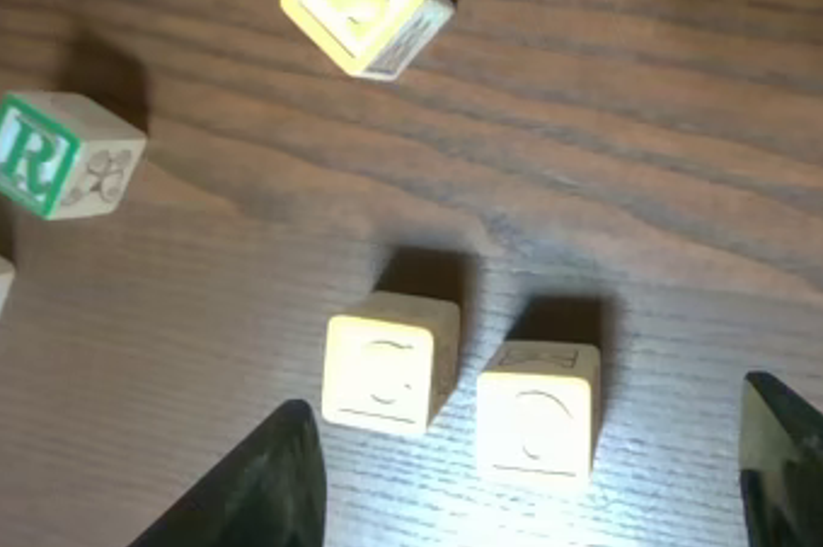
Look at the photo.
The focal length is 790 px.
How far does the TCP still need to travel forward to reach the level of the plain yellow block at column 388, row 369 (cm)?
Moving straight along its axis, the tool tip reaches the level of the plain yellow block at column 388, row 369 after 9.7 cm.
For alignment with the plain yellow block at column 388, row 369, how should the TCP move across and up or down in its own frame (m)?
To line the gripper up with the plain yellow block at column 388, row 369 in its own frame, it should move 0.032 m left and 0.065 m down.
